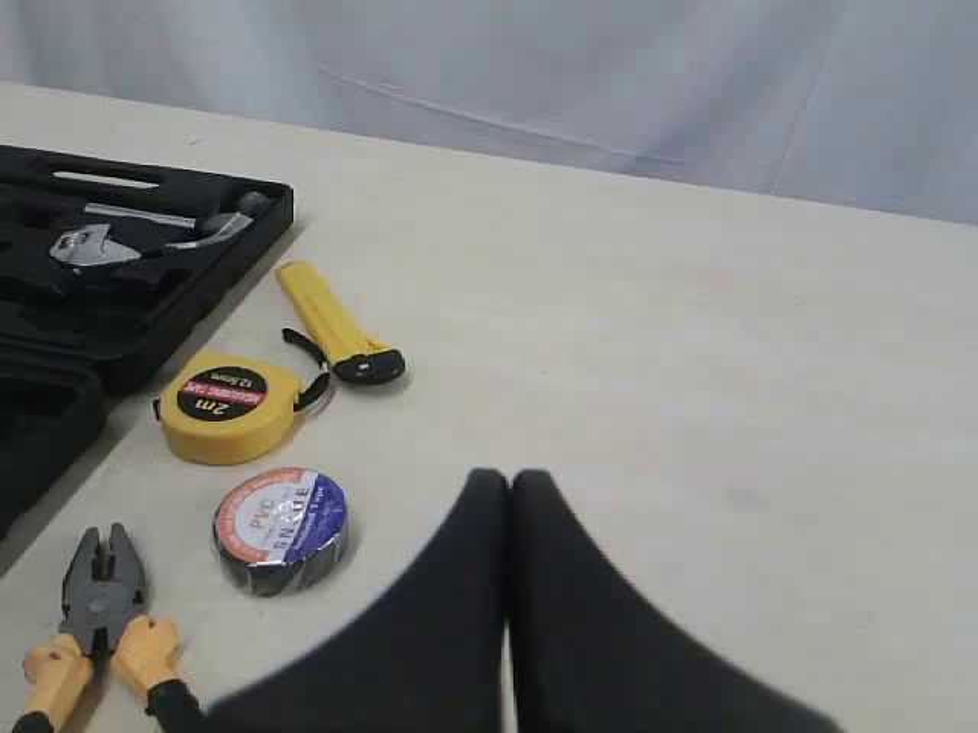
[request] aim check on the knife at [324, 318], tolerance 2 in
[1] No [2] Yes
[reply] [1] No
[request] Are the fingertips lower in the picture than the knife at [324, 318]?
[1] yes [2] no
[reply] [1] yes
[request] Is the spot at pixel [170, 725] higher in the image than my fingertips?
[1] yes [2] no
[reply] [2] no
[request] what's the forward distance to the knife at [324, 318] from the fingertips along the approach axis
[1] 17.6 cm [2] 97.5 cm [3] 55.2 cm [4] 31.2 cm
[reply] [4] 31.2 cm
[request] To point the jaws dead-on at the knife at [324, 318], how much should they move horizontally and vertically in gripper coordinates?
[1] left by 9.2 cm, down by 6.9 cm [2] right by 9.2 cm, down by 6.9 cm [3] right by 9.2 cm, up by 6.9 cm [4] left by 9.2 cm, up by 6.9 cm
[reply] [1] left by 9.2 cm, down by 6.9 cm
